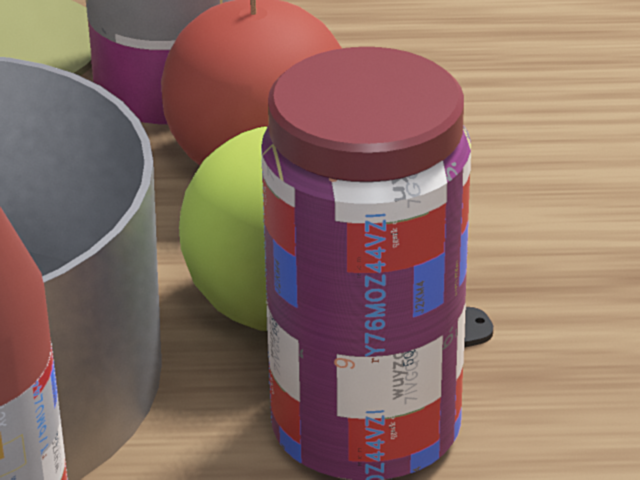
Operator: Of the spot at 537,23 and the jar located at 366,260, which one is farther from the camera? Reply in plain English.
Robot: The spot at 537,23 lies farther out.
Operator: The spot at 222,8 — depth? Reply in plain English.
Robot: Looks like 86.1 cm.
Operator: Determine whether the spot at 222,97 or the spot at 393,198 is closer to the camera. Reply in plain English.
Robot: Closer: the spot at 393,198
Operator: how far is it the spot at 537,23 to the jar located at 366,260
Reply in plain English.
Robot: Around 36.6 cm, point to point.
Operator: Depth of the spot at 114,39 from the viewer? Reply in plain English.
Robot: Depth: 90.7 cm.
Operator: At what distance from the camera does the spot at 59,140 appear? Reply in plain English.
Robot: 79.8 cm.
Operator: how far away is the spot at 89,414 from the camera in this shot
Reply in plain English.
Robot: 71.8 cm, roughly.
